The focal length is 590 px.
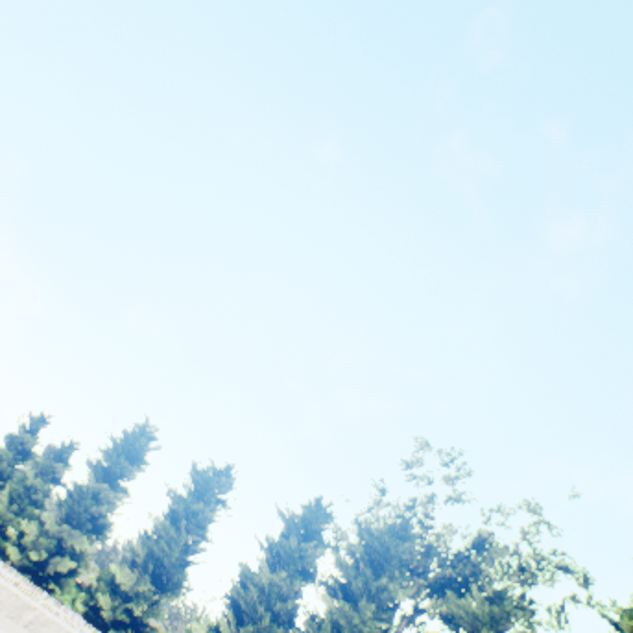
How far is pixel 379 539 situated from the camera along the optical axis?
2610 cm

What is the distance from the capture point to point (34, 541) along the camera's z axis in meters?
34.7

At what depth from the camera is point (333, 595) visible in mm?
25874

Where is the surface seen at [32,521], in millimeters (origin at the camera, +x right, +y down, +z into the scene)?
(-18194, 13030, 35300)

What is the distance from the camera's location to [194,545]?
32.8 m

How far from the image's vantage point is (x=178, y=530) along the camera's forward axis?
32.1 metres

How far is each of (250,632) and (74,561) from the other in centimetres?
1418

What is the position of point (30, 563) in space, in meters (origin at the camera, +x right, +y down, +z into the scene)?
(-17.57, 15.09, 33.81)

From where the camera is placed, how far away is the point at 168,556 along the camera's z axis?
2988 centimetres

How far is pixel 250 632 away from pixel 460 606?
387 inches

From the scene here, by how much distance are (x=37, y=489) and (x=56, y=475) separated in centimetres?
190

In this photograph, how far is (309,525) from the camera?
30.2m

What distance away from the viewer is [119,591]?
29.1 meters

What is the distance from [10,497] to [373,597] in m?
29.6

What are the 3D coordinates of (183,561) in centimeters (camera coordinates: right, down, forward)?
(-744, 1341, 3119)

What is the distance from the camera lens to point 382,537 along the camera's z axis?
26.0 m

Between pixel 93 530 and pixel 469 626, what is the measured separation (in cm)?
2584
